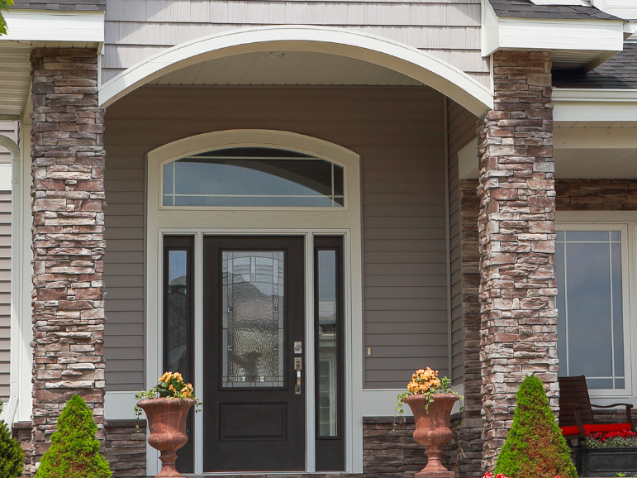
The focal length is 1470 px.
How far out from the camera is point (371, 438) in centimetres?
1245

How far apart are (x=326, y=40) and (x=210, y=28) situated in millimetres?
779

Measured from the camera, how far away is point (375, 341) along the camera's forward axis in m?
12.6

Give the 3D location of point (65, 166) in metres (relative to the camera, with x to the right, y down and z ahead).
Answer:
(-1.61, -0.46, 9.53)

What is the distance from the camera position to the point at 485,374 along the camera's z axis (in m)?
10.0

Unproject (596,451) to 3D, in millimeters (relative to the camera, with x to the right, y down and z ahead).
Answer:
(2059, 1572, 10901)

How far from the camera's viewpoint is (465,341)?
11915 mm

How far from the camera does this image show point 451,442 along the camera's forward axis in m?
12.4

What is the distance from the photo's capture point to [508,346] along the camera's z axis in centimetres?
988

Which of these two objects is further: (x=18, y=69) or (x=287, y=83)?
(x=287, y=83)

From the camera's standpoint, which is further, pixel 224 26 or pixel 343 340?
pixel 343 340

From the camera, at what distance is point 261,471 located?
12.4m

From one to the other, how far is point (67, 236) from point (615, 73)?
440 cm

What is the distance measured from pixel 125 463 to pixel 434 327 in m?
2.81

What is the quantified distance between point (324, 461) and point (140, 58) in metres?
4.30

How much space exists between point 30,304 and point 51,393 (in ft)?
5.51

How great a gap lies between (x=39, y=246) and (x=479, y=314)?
3.90m

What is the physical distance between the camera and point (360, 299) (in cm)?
1259

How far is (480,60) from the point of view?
1009 cm

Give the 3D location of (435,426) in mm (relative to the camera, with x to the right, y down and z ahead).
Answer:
(829, 1318, 10423)
